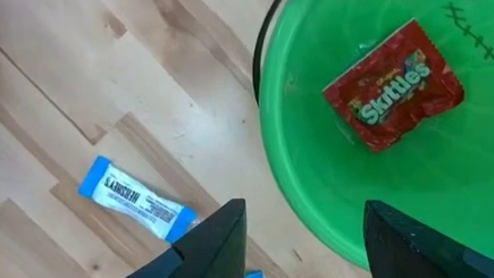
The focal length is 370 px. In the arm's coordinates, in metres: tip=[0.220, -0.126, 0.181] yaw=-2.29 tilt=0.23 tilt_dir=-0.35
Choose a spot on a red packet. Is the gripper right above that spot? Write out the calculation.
Red packet: at (395, 83)
Going straight down, the gripper lands at: (314, 176)
Error right in the image: about 0.059 m
Error up in the image: about 0.049 m
Image right, in the arm's axes = (cos(yaw), sin(yaw)) = (cos(-2.29), sin(-2.29)) = (-0.659, -0.752)
Image up, in the arm's axes = (-sin(yaw), cos(yaw)) = (0.752, -0.659)
Move = error right * image right + error up * image up = 0.059 * (-0.659, -0.752) + 0.049 * (0.752, -0.659) = (-0.002, -0.077) m
New position = tip + move = (0.220, -0.126) + (-0.002, -0.077) = (0.218, -0.203) m
Length of the move = sqrt((-0.002)^2 + (-0.077)^2) = 0.077 m
Lined up (within 0.02 m)? 0.077 >= 0.02, so no
